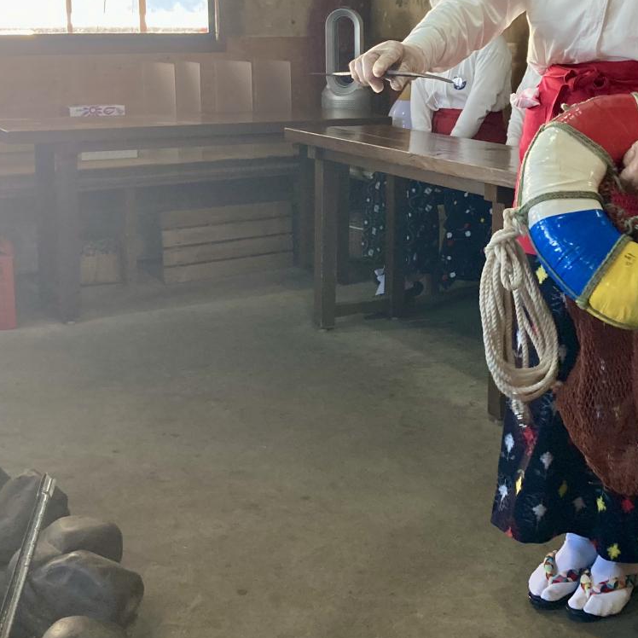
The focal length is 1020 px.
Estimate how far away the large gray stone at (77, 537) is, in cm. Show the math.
Endpoints: (36, 542), (123, 539)
True span ≈ 19.4 cm
Apparent span = √((123 − 36)² + (542 − 539)²) = 87 px
Depth = focal length × true span / apparent span = 1020 × 19.4 / 87 = 227.4 cm
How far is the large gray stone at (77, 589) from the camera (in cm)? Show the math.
Endpoints: (27, 581), (144, 593)
True span ≈ 24.2 cm
Apparent span = √((144 − 27)² + (593 − 581)²) = 118 px
Depth = focal length × true span / apparent span = 1020 × 24.2 / 118 = 209.2 cm
